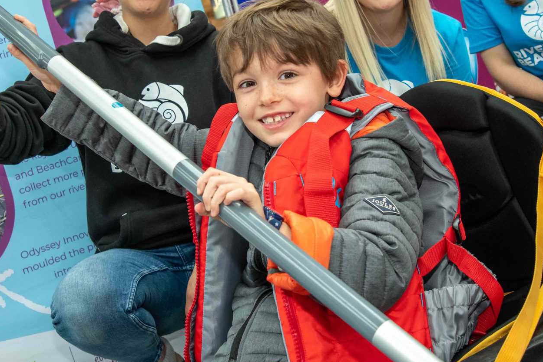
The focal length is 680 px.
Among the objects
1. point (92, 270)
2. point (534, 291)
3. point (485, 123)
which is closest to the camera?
point (534, 291)

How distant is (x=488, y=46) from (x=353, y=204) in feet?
3.96

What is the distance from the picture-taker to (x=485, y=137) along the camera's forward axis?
1285 mm

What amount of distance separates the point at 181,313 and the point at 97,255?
10.1 inches

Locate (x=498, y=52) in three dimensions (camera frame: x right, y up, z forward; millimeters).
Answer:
(701, 397, 2055)

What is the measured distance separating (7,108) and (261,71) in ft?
2.34

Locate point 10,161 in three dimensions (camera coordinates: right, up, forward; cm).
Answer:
(-61, 5, 161)

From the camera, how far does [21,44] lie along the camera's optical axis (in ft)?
4.56

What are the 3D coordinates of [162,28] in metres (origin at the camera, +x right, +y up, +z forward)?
(-0.28, 0.40, 1.74)

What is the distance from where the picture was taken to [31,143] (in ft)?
5.35

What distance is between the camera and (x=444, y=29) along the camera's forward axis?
1.88m

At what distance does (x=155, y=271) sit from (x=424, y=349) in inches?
34.0

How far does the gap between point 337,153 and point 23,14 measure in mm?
1261

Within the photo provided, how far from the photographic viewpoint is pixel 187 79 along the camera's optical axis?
166 centimetres

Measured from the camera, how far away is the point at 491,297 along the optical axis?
1.20m

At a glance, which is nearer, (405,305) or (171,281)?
(405,305)

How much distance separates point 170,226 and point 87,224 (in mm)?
406

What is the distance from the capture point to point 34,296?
6.36 feet

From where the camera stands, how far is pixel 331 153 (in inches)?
44.0

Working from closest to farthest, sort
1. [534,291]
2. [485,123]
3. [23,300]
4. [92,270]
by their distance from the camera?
1. [534,291]
2. [485,123]
3. [92,270]
4. [23,300]

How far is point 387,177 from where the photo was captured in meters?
1.10

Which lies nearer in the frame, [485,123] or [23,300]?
[485,123]
